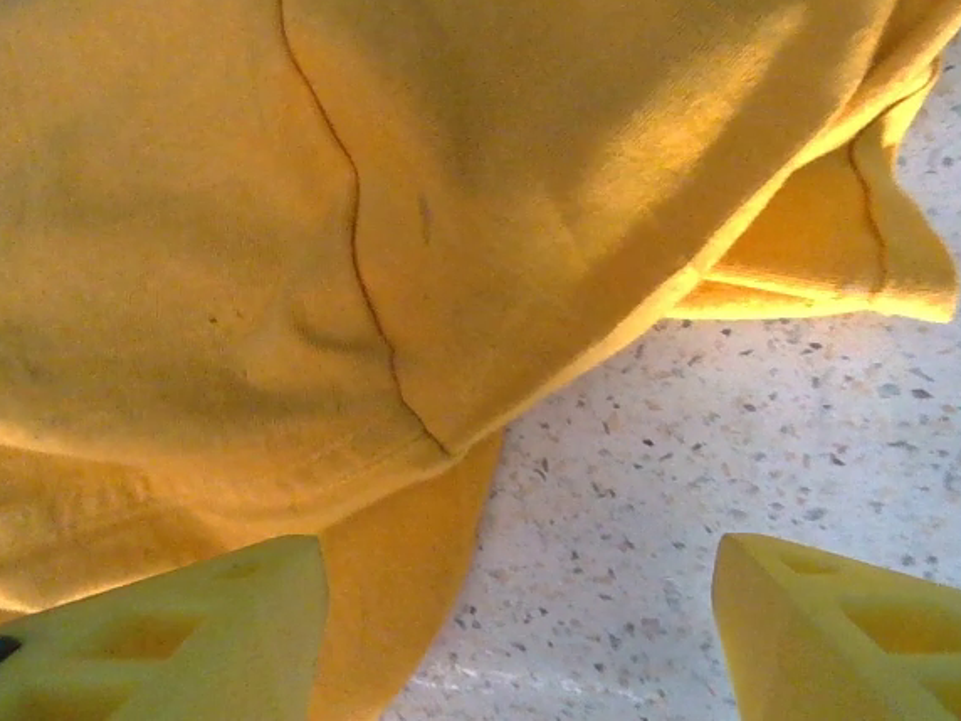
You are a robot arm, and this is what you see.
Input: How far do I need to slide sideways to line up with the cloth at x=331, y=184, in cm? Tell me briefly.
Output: About 3.5 cm left, I think.
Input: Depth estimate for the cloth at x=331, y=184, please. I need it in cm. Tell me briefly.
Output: Roughly 12.3 cm from the viewpoint.
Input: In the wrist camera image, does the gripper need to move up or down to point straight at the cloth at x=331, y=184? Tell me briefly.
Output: Go up to aim at the cloth at x=331, y=184.
